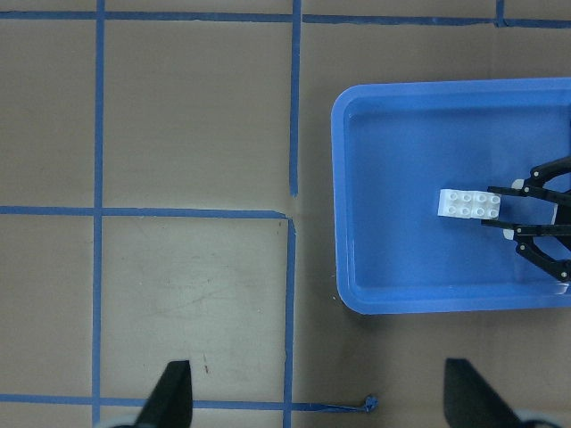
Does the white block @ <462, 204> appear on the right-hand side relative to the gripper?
yes
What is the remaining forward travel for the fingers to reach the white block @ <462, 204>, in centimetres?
33.0 cm
